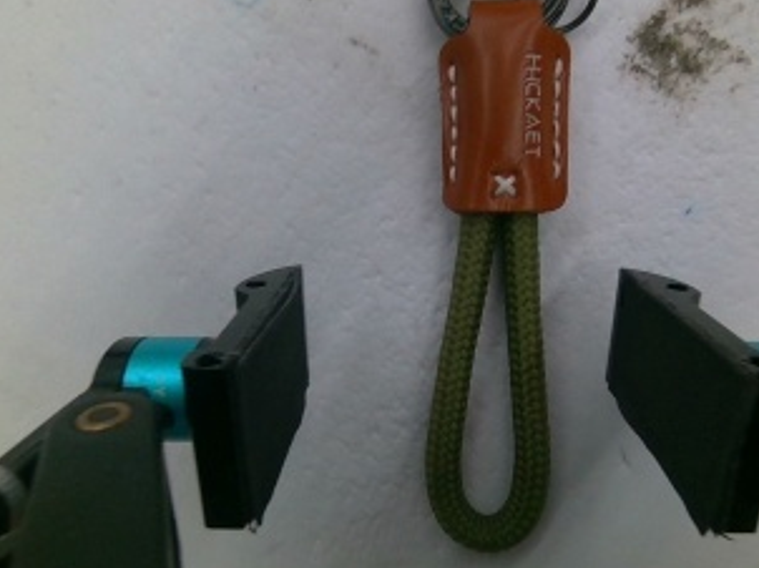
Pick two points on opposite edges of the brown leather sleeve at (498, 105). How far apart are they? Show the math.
True size ≈ 2.2 cm
Edge pixels: (443, 105), (566, 105)
Size in the image = 566 − 443 = 123 px
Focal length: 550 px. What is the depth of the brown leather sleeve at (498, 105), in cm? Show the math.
Distance = focal length × true size ÷ size in the image = 550 × 2.2 ÷ 123 = 9.8 cm
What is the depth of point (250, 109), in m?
0.113
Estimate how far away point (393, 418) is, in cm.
11.3
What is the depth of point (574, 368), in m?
0.110
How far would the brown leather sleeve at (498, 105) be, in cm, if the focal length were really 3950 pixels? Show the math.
Distance = focal length × true size ÷ size in the image = 3950 × 2.2 ÷ 123 = 70.7 cm
